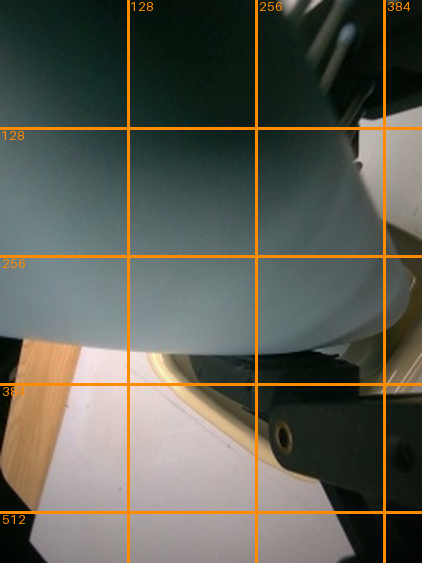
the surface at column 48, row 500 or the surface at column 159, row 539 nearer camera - The surface at column 159, row 539.
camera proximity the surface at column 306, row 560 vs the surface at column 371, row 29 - The surface at column 371, row 29.
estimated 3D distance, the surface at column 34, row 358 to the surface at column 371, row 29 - 417 millimeters.
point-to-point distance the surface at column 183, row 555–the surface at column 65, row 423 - 154 millimeters.
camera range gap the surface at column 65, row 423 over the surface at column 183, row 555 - 59 millimeters.
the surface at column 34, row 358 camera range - 398 millimeters.
